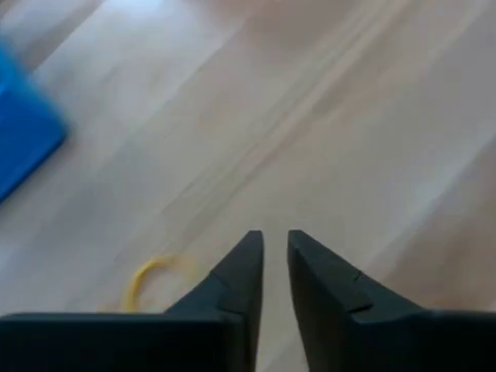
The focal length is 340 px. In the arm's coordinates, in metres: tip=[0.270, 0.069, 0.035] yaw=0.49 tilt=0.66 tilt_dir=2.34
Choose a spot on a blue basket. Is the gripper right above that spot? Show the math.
Blue basket: at (3, 137)
Where the gripper would land: (292, 257)
Error right in the picture ≈ -0.134 m
Error up in the picture ≈ 0.058 m
Picture right, in the arm's axes = (cos(yaw), sin(yaw)) = (cos(0.49), sin(0.49)) = (0.882, 0.471)
Picture up, in the arm's axes = (-sin(yaw), cos(yaw)) = (-0.471, 0.882)
Move = error right × picture right + error up × picture up = -0.134 × (0.882, 0.471) + 0.058 × (-0.471, 0.882) = (-0.146, -0.012) m
Target = tip + move = (0.270, 0.069) + (-0.146, -0.012) = (0.124, 0.057) m
Length of the move = √((-0.146)² + (-0.012)²) = 0.146 m
Lined up (within 0.02 m)? 0.146 ≥ 0.02, so no
